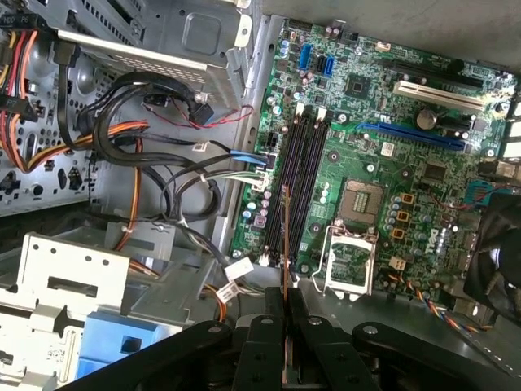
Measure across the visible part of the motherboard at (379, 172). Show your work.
Real size ≈ 24.6 cm
Edge pixels: (353, 292), (408, 48)
Apparent size = √((408 − 353)² + (292 − 48)²) = 250 px
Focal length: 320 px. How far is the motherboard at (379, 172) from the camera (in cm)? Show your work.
Depth = focal length × real size / apparent size = 320 × 24.6 / 250 = 31.5 cm
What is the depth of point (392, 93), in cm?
31.6
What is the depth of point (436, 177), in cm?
32.6
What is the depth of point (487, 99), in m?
0.317
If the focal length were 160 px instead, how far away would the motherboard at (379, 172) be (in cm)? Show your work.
Depth = focal length × real size / apparent size = 160 × 24.6 / 250 = 15.7 cm
